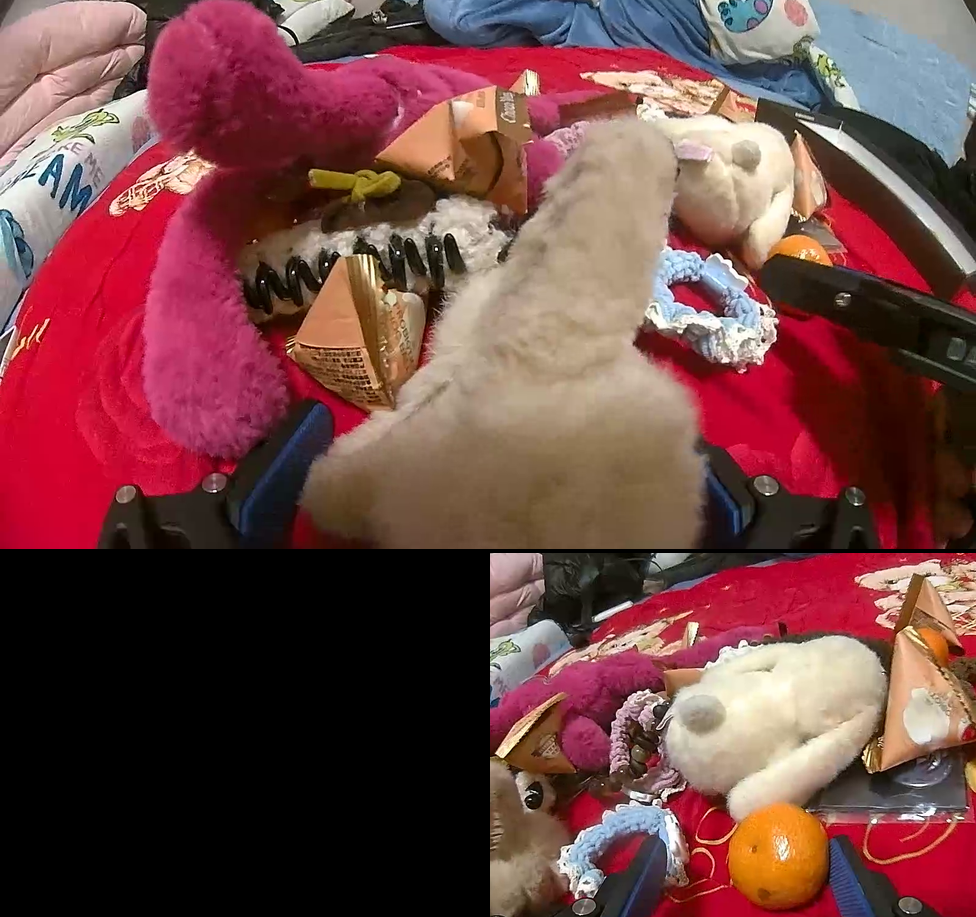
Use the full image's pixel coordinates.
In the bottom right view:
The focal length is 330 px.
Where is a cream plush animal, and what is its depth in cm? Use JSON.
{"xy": [789, 709], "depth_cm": 13.1}
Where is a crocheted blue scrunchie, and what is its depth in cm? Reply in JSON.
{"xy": [624, 838], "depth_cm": 15.6}
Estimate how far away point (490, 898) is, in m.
0.106
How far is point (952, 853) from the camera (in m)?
0.096
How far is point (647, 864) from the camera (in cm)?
9.5
